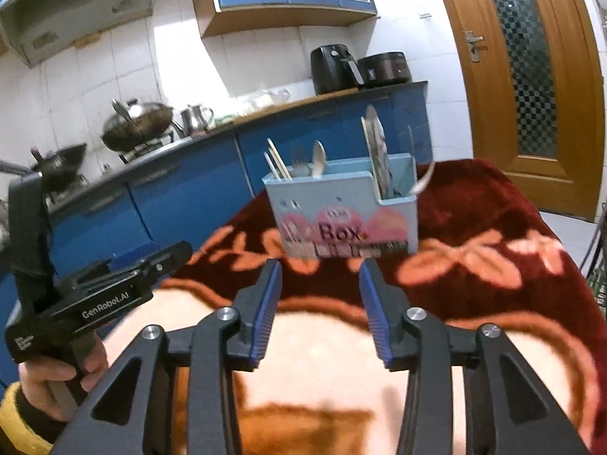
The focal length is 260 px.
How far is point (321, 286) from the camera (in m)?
0.280
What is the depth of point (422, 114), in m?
1.449
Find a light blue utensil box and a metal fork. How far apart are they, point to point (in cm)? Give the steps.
Light blue utensil box: at (333, 214), depth ≈ 30.5 cm
Metal fork: at (300, 167), depth ≈ 36.6 cm
Offset across the image ≈ 7.7 cm
Depth offset = 36.6 - 30.5 = 6.1 cm
Distance = √(offset across the image² + depth offset²) = √(7.7² + 6.1²) = 9.8 cm
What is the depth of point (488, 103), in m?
1.135
